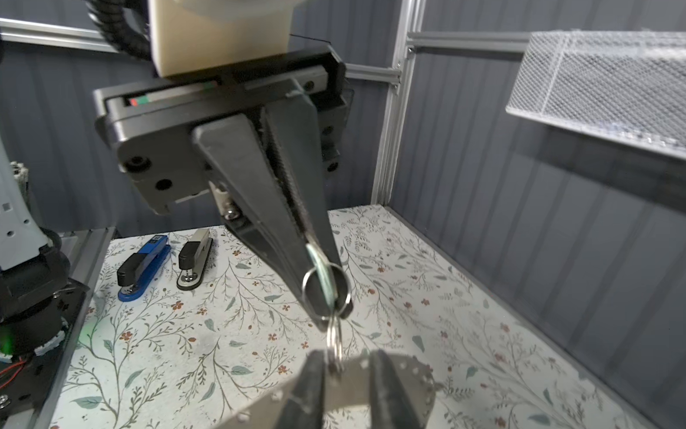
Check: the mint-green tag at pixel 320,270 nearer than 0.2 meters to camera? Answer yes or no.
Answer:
yes
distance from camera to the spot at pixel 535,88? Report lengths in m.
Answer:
0.424
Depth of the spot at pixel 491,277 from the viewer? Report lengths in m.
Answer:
0.667
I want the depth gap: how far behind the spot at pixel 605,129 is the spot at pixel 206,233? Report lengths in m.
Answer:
0.306
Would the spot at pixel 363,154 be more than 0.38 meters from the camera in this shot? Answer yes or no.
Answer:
yes
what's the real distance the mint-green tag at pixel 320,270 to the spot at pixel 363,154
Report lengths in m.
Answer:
0.822
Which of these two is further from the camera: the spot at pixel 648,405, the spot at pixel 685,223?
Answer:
spot at pixel 648,405
